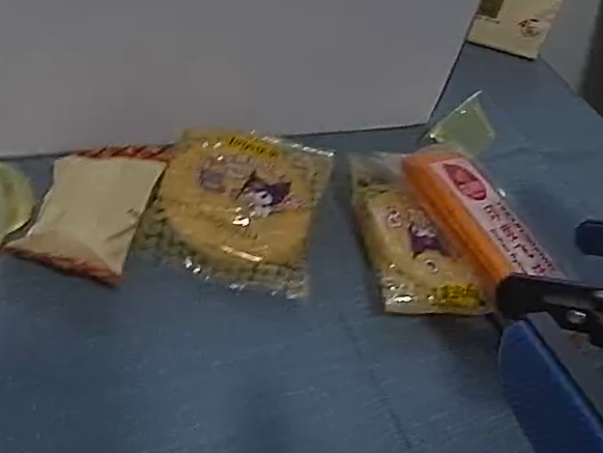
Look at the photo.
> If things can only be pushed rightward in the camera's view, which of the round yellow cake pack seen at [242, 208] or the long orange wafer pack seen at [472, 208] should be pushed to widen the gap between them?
The long orange wafer pack.
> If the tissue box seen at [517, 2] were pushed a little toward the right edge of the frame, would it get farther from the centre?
Yes.
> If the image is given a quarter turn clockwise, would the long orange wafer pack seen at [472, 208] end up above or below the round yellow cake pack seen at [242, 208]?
Below.
